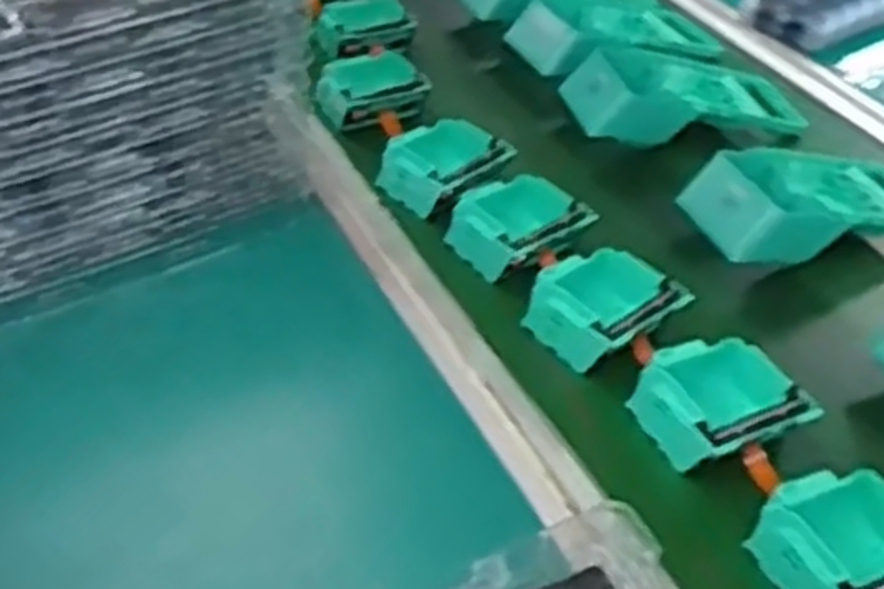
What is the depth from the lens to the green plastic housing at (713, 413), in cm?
60.8
